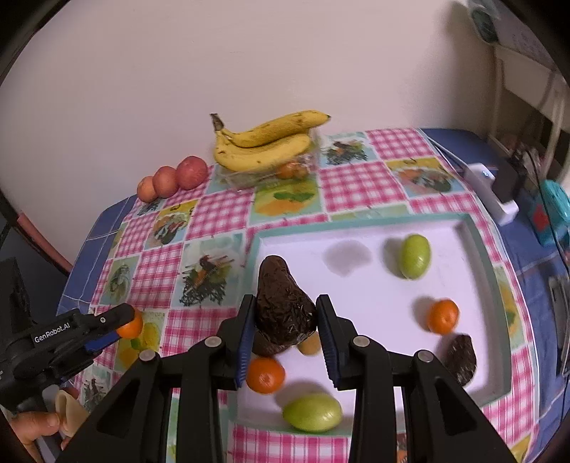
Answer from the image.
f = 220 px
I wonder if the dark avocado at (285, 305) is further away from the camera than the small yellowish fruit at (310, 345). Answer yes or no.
no
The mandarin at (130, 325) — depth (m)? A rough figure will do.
The depth is 0.16 m.
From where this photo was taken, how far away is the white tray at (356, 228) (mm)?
259 mm.
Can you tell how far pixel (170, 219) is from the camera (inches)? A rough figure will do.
The camera is 16 in from pixel (170, 219).
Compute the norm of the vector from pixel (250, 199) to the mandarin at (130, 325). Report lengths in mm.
Around 276 mm, point to point.
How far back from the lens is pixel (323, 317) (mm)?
Estimated at 95 mm.
